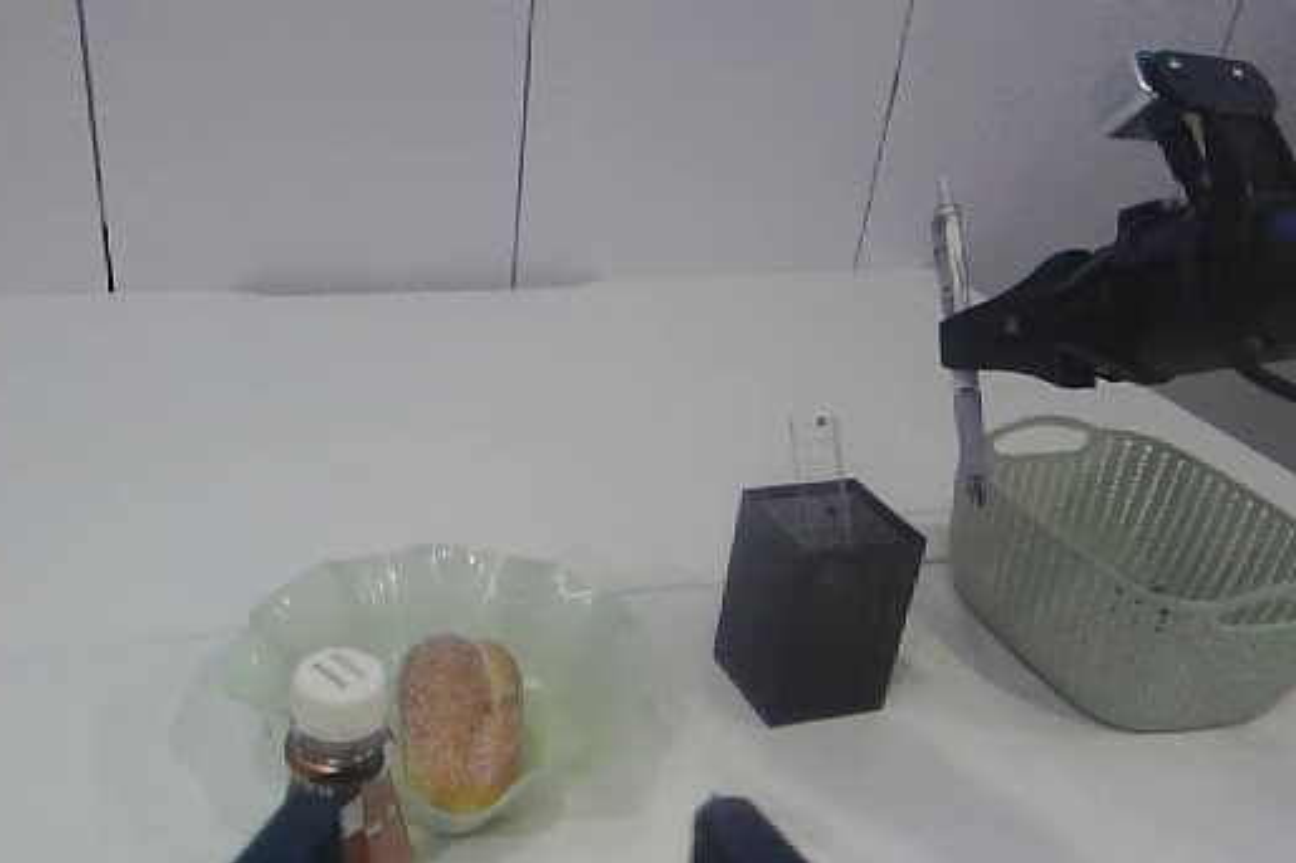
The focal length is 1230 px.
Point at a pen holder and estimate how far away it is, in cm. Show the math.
Position in the image: (824, 554)
Opposite edges: (790, 724), (842, 480)
Apparent span = sqrt((842 - 790)^2 + (724 - 480)^2) = 249 px
Real span ≈ 13.7 cm
Distance = focal length * real span / apparent span = 1230 * 13.7 / 249 = 67.7 cm
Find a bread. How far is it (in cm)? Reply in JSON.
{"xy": [459, 685], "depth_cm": 58.3}
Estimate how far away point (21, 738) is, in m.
0.633
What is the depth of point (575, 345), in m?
1.158
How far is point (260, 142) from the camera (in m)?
1.157
